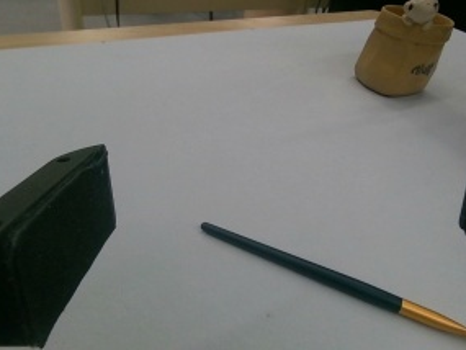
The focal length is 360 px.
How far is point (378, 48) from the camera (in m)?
0.36
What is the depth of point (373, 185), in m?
0.26
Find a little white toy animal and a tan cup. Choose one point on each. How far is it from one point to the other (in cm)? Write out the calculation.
Little white toy animal: pixel (422, 5), depth ≈ 31.7 cm
Tan cup: pixel (403, 49), depth ≈ 34.8 cm
Gap across the image ≈ 3.1 cm
Depth gap = 34.8 − 31.7 = 3.1 cm
Straight-line distance = √(gap across the image² + depth gap²) = √(3.1² + 3.1²) = 4.4 cm
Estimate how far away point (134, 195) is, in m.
0.22
